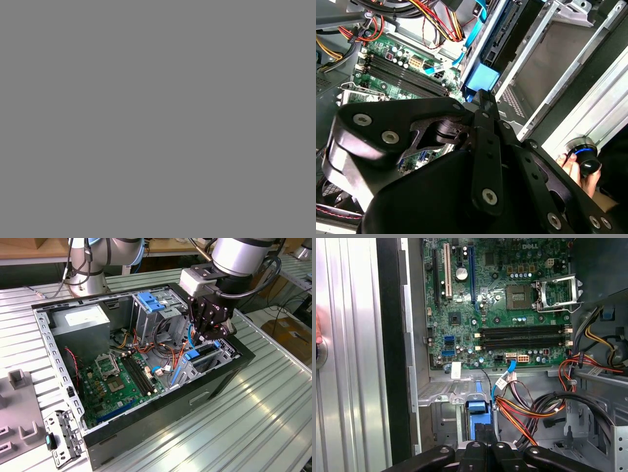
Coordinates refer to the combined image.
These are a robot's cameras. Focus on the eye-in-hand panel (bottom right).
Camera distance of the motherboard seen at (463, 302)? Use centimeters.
32.8 centimeters
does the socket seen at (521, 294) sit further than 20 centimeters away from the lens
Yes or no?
yes
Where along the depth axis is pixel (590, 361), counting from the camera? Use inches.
11.6 inches
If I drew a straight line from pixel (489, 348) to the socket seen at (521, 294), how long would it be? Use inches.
4.3 inches
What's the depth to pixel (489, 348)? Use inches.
12.8 inches
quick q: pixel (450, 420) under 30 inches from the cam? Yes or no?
yes
